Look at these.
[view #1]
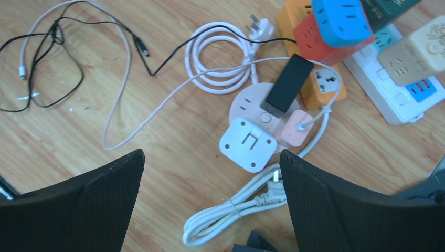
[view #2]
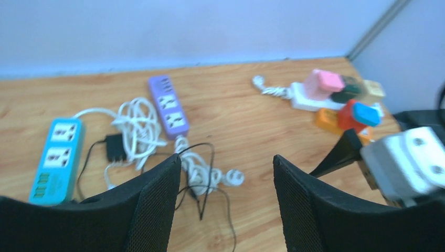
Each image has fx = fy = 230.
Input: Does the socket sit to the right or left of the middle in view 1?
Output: Right.
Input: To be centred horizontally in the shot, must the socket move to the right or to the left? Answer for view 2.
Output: Right.
